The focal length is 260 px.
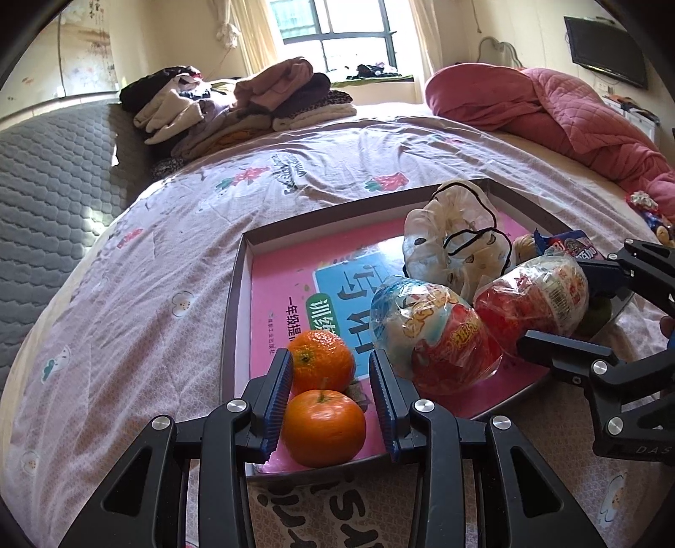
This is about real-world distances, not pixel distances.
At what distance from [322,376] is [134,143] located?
1312 mm

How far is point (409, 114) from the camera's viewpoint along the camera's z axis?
2.676 feet

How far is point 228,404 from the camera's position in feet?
0.258

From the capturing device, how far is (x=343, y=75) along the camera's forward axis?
220.1 centimetres

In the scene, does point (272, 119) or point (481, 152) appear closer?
point (481, 152)

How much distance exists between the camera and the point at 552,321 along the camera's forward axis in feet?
0.316

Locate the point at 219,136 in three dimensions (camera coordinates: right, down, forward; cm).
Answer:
(-50.8, -68.2, 93.6)

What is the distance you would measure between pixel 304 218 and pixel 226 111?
111.0 cm

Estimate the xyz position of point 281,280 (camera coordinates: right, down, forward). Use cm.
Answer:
(-4.7, -0.8, 23.1)

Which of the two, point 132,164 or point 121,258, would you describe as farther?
point 132,164

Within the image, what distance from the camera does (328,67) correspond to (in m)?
2.343

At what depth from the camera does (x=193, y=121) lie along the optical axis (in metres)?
0.824

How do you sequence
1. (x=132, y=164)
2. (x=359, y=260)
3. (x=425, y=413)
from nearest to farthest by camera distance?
(x=425, y=413) → (x=359, y=260) → (x=132, y=164)

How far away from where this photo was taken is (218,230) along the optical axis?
0.327 metres

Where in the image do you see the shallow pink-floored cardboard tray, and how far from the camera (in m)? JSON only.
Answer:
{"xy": [236, 295], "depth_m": 0.193}

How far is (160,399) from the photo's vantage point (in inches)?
5.96

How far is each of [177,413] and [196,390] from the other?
0.023 m

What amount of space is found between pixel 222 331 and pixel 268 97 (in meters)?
1.080
